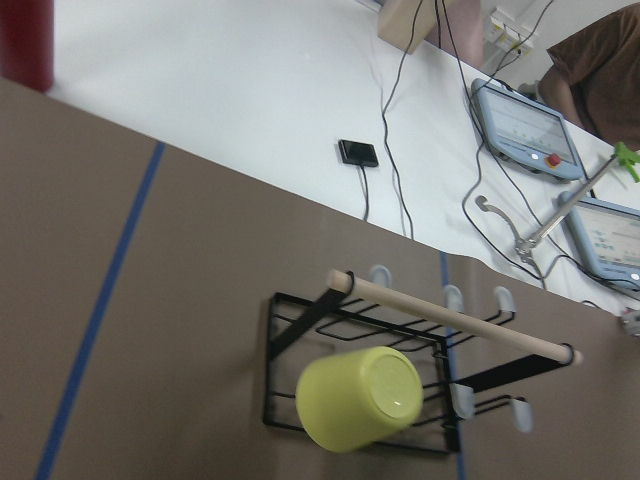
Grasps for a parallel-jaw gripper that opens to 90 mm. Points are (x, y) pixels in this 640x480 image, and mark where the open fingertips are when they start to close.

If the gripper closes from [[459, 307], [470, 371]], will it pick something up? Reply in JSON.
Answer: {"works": true}

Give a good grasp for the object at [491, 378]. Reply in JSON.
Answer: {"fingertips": [[439, 301], [460, 370]]}

